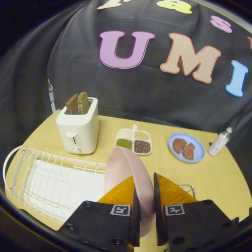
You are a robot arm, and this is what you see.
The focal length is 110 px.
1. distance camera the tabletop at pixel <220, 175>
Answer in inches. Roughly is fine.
14 in
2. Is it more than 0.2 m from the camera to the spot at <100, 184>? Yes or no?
Yes
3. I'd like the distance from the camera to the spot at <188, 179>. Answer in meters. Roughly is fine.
0.35 m
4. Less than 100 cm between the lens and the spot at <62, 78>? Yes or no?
Yes
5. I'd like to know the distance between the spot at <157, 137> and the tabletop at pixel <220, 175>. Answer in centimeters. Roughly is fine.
39 cm
